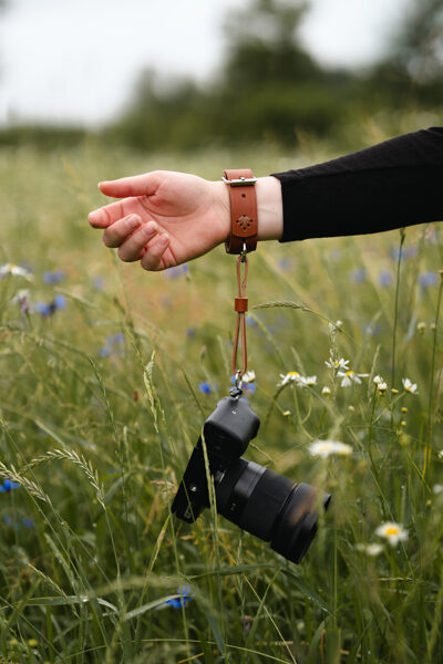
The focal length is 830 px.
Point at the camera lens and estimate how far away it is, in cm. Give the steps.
Position in the image: (269, 507)
Edge pixels: (223, 475), (313, 535)
Apparent size = √((313 - 223)² + (535 - 475)²) = 108 px
Physical size ≈ 10.4 cm
Depth = focal length × physical size / apparent size = 830 × 10.4 / 108 = 79.9 cm
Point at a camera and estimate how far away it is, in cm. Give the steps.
Position in the image: (247, 485)
Edge pixels: (201, 436), (307, 549)
Apparent size = √((307 - 201)² + (549 - 436)²) = 155 px
Physical size ≈ 14.8 cm
Depth = focal length × physical size / apparent size = 830 × 14.8 / 155 = 79.3 cm
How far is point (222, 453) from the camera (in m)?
0.795
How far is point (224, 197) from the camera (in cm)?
96.4
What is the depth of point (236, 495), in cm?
80.8
